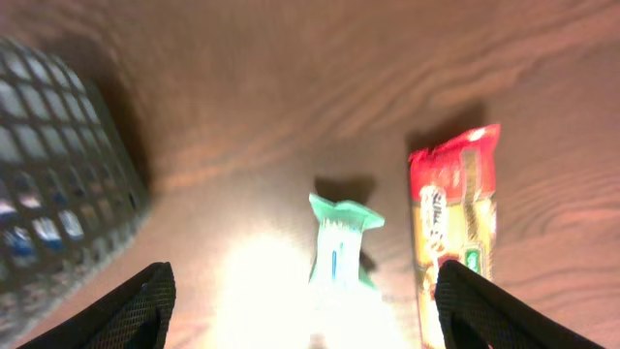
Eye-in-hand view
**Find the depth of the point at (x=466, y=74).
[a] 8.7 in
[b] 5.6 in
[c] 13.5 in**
c

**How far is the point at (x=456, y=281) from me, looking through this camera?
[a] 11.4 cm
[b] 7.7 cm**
b

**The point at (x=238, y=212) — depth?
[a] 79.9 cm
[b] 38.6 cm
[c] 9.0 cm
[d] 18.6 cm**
b

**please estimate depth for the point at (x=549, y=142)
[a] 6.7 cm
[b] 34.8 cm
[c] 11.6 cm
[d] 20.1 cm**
b

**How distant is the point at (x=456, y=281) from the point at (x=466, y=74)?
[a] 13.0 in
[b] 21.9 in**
a

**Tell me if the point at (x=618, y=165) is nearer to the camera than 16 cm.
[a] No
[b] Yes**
a

